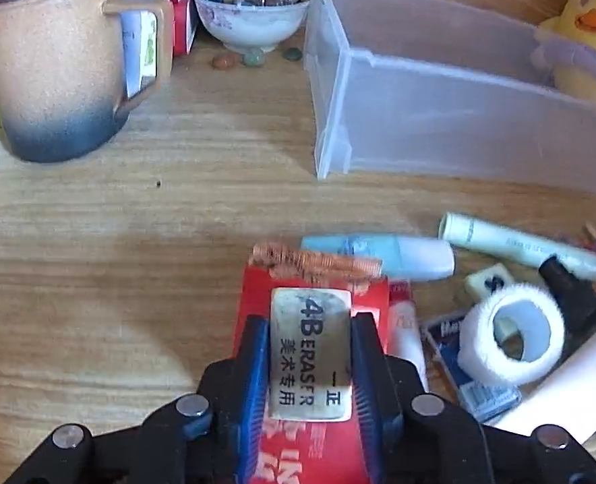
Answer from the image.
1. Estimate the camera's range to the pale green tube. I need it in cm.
The pale green tube is at a depth of 19.9 cm.
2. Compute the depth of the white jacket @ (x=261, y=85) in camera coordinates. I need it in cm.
This image doesn't seem to have a white jacket in it.
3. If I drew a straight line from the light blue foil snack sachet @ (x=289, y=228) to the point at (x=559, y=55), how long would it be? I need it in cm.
I can't spot any light blue foil snack sachet.
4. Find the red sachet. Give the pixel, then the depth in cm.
(x=295, y=475), 12.2 cm
